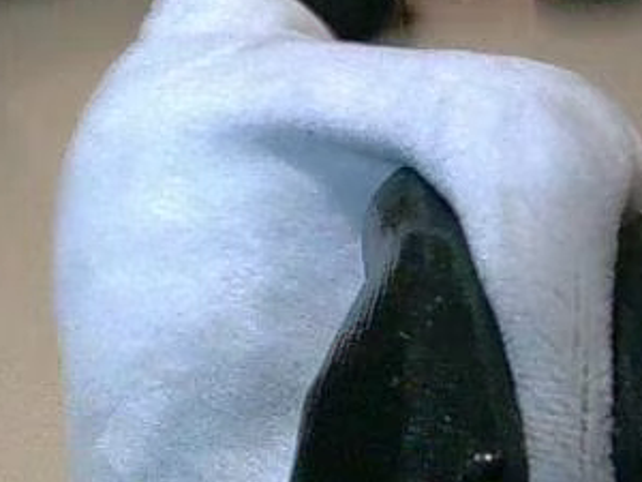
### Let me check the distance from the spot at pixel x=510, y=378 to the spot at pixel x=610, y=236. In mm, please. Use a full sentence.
The direct distance between the spot at pixel x=510, y=378 and the spot at pixel x=610, y=236 works out to 16mm.

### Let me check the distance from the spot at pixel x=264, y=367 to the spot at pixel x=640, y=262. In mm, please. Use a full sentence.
The direct distance between the spot at pixel x=264, y=367 and the spot at pixel x=640, y=262 works out to 54mm.

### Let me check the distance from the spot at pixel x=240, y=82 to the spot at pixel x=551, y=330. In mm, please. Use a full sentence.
The direct distance between the spot at pixel x=240, y=82 and the spot at pixel x=551, y=330 works out to 69mm.

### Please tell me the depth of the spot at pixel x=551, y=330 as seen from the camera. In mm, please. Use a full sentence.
The range from the camera to the spot at pixel x=551, y=330 is 64mm.

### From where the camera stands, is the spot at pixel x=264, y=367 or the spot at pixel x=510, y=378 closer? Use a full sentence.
Of the spot at pixel x=510, y=378 and the spot at pixel x=264, y=367, the one nearer the lens is the spot at pixel x=510, y=378.

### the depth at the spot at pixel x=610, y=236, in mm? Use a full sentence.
The range from the camera to the spot at pixel x=610, y=236 is 69mm.

